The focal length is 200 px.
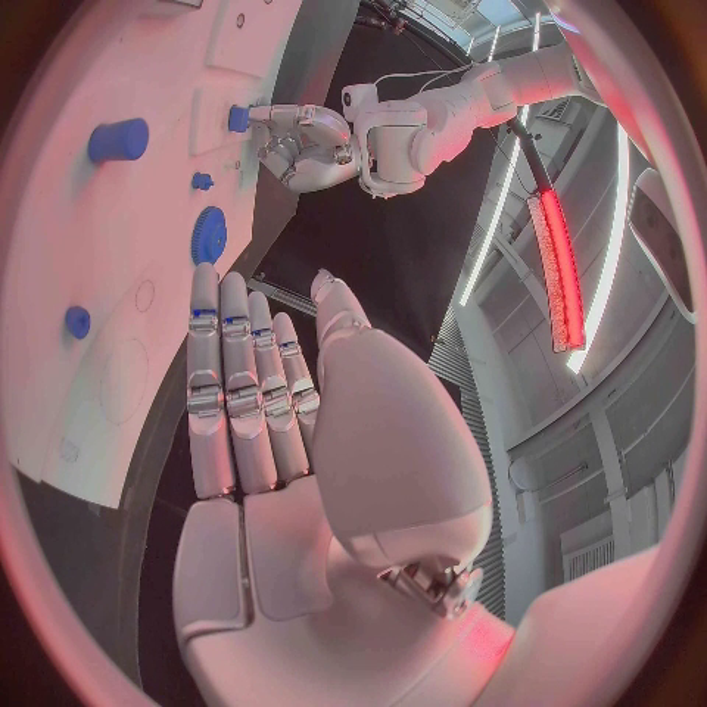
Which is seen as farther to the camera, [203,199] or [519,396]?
[519,396]

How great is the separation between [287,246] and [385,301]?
0.645 metres

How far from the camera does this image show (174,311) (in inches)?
7.00

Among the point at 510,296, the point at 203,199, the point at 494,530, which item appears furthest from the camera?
the point at 510,296

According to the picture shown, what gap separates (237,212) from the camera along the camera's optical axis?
26.0 cm

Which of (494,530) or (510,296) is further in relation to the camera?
(510,296)

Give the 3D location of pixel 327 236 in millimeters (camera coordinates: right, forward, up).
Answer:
(-105, 1054, 531)

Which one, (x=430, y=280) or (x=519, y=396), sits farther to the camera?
(x=519, y=396)

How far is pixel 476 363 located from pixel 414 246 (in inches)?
49.06

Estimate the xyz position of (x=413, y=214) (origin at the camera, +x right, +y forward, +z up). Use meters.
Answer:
(0.399, 1.041, 0.665)

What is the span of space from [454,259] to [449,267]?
52mm

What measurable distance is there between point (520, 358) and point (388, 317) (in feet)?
7.065

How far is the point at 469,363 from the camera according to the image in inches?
66.55

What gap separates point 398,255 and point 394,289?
17.2cm

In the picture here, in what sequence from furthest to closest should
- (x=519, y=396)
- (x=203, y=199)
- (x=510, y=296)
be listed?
(x=510, y=296), (x=519, y=396), (x=203, y=199)

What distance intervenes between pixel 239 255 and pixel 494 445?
1.835 m

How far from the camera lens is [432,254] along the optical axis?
3.739 ft

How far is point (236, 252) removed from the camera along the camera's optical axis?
1.028 feet

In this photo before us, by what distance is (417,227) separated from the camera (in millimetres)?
1074

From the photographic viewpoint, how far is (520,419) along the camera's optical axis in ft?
5.303

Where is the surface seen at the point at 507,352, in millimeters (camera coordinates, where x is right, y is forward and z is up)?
(2238, 2238, 7)

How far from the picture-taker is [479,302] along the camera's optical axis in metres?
2.739

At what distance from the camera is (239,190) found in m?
0.235
